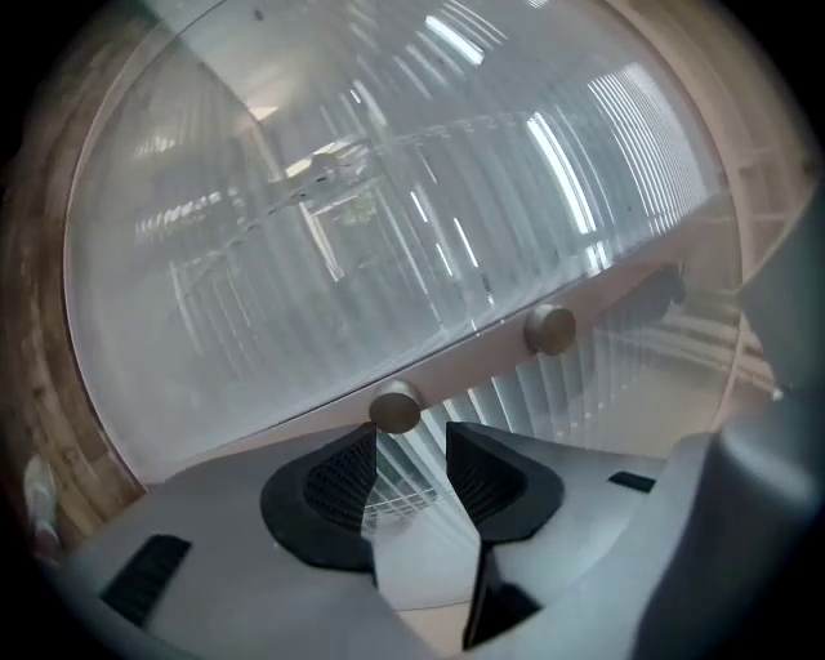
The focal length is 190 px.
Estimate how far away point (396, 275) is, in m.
0.125
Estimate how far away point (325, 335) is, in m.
0.129
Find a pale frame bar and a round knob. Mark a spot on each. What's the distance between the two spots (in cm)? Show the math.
Pale frame bar: pixel (477, 356), depth ≈ 11.2 cm
Round knob: pixel (395, 407), depth ≈ 9.7 cm
Offset in the image plane ≈ 5.4 cm
Depth offset = 11.2 - 9.7 = 1.5 cm
Distance = √(offset in the image plane² + depth offset²) = √(5.4² + 1.5²) = 5.6 cm
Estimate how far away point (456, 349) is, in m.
0.111
